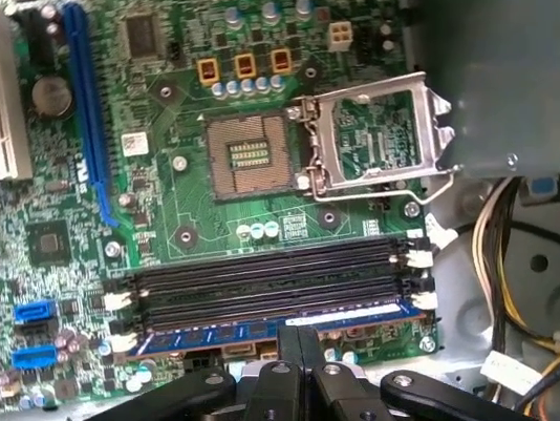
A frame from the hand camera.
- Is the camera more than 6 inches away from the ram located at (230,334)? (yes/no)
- Yes
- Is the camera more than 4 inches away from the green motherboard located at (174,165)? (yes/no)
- Yes
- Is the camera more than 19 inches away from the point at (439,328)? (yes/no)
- No
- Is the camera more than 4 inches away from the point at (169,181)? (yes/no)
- Yes
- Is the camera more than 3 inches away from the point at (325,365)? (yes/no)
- Yes
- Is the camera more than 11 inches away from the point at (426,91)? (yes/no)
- No
